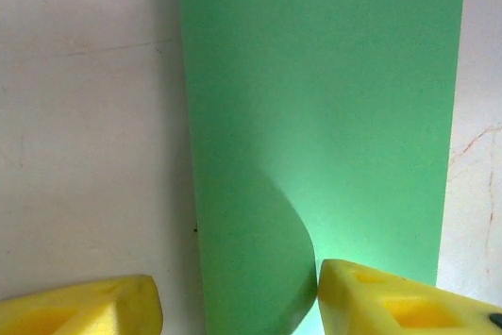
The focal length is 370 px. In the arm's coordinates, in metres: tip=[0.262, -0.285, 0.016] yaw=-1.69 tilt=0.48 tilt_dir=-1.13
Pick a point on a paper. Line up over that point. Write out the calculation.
Paper: pixel (294, 227)
Where the gripper would land: (225, 279)
Offset right in the image ≈ 0.014 m
Offset up in the image ≈ 0.015 m
Image right, in the arm's axes = (cos(yaw), sin(yaw)) = (cos(-1.69), sin(-1.69)) = (-0.119, -0.993)
Image up, in the arm's axes = (-sin(yaw), cos(yaw)) = (0.993, -0.119)
Move = offset right × image right + offset up × image up = 0.014 × (-0.119, -0.993) + 0.015 × (0.993, -0.119) = (0.013, -0.016) m
Target = tip + move = (0.262, -0.285) + (0.013, -0.016) = (0.275, -0.301) m
Length of the move = √(0.013² + (-0.016)²) = 0.021 m
Lined up before moving (within 0.02 m)? 0.021 ≥ 0.02, so no
